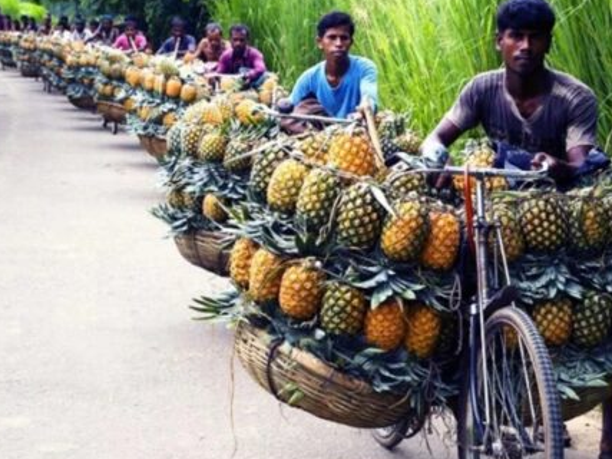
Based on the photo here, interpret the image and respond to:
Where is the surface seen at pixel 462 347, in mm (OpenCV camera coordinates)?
(550, 416, 4352)

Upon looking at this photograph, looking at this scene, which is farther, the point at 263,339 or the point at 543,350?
the point at 263,339

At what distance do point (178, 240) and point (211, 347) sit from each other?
2.42 ft

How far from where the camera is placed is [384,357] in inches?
169

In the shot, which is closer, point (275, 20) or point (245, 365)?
point (245, 365)

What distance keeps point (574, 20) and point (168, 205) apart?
2.60 meters

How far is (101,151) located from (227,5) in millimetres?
2773

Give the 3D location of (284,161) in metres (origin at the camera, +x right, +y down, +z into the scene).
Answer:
(-0.08, -0.26, 4.79)

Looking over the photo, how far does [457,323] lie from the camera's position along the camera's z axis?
436 cm

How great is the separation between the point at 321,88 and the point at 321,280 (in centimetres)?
355

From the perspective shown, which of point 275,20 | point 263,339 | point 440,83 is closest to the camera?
point 263,339

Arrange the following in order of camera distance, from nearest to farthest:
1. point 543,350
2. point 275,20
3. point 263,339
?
point 543,350, point 263,339, point 275,20

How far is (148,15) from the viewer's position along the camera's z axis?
23.4 m

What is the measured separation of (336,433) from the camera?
17.9 ft

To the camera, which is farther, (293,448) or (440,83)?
(440,83)

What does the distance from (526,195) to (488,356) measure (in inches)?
24.1

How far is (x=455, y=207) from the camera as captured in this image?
4.55 meters

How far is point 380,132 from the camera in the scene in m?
6.26

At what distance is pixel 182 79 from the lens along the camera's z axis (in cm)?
1286

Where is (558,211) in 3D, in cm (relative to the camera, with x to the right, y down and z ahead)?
(89, -6, 435)

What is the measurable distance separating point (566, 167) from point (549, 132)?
13.4 inches

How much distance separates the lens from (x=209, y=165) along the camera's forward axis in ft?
23.1

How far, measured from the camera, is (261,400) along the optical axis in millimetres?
5946
